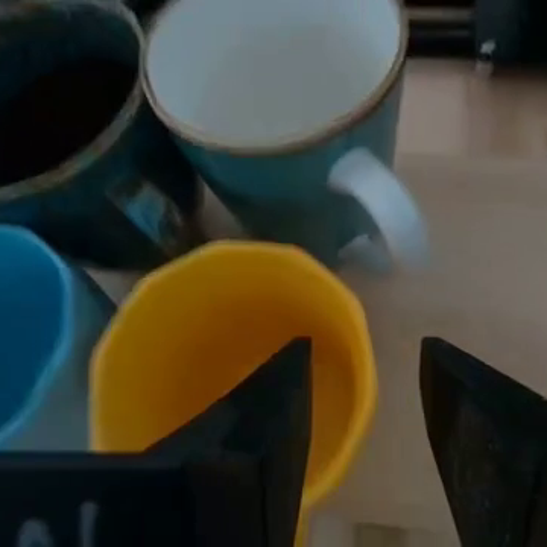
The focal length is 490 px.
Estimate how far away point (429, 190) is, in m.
0.273
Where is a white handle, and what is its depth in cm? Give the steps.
Location: (362, 177)
Edge pixels: (346, 153), (420, 267)
Apparent size = √((420 - 346)² + (267 - 153)²) = 136 px
Real size ≈ 4.8 cm
Distance from the camera = focal length · real size / apparent size = 490 · 4.8 / 136 = 17.3 cm
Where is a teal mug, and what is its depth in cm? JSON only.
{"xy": [271, 75], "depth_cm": 16.0}
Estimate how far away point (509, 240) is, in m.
0.256
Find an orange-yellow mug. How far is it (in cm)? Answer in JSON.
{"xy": [243, 295], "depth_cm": 17.5}
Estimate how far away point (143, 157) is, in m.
0.174
